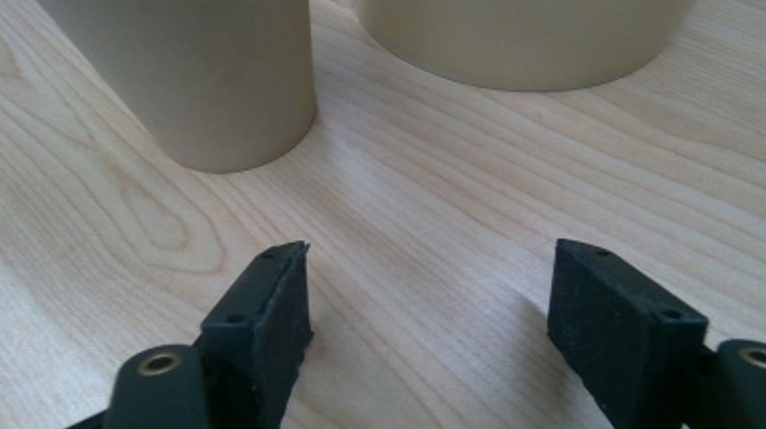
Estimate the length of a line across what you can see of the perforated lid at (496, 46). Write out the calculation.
Physical span ≈ 10.3 cm
Opposite edges: (381, 46), (668, 46)
Span in the image = 668 - 381 = 287 px
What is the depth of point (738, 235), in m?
0.12
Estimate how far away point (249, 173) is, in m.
0.13
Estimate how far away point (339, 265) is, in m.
0.12
